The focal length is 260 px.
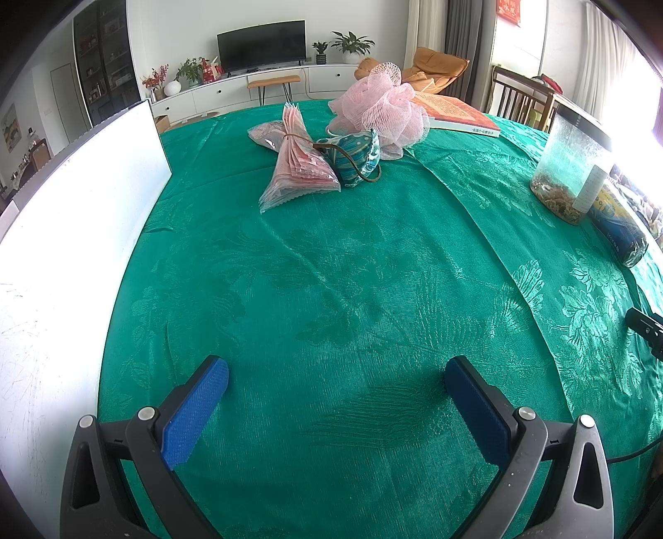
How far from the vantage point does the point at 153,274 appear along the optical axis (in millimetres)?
144

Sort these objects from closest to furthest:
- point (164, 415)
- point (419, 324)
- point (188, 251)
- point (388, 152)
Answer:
point (164, 415) → point (419, 324) → point (188, 251) → point (388, 152)

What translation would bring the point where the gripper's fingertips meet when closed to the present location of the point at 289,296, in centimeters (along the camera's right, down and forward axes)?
(-2.4, -2.9, 0.4)

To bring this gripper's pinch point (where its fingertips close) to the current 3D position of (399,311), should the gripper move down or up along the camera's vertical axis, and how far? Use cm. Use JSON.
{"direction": "up", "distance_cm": 2.1}

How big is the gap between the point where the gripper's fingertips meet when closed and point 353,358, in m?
0.018

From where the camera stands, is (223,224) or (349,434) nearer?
(349,434)

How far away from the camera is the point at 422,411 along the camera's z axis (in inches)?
3.88

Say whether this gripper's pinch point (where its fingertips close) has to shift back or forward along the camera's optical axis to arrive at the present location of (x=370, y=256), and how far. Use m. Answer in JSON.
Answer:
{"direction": "forward", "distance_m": 0.021}

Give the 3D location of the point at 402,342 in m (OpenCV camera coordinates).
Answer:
(0.033, 0.028, 0.119)

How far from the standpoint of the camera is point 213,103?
1867 mm

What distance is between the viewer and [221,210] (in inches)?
7.13

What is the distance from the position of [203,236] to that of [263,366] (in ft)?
0.357

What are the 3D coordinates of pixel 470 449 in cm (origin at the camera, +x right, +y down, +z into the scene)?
(6.1, 7.4, 8.6)

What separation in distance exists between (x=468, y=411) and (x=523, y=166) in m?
0.349

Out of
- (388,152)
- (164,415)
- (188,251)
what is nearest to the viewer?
(164,415)

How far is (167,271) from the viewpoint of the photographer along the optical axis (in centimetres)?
14.5

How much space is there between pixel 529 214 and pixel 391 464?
0.781 ft

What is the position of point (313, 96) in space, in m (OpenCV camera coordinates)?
(-0.210, -1.858, 2.017)

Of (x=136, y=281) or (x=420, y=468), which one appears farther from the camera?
(x=136, y=281)

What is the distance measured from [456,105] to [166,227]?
1.549 ft

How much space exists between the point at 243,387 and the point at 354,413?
0.051m

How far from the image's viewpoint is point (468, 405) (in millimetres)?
81

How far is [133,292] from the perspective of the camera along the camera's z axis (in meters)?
0.135

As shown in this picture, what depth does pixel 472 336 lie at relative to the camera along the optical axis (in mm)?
119

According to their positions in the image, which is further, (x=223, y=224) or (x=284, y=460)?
(x=223, y=224)

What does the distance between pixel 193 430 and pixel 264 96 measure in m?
2.714

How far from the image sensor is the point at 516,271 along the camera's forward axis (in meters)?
0.145
